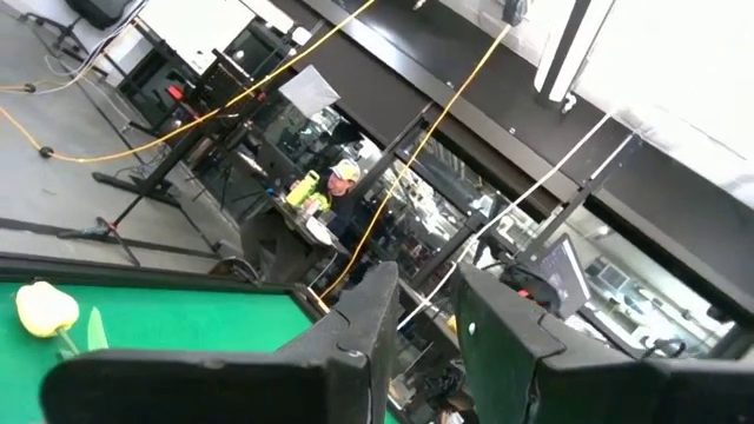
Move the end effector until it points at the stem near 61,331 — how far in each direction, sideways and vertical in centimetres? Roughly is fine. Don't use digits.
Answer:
Left twenty-seven centimetres and down fourteen centimetres
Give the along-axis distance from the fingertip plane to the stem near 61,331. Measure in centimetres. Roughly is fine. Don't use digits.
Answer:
Sixteen centimetres
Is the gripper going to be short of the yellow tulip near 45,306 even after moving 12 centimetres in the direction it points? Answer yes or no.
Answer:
Yes
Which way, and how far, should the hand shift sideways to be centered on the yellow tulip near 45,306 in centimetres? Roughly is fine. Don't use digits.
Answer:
Left twenty-eight centimetres
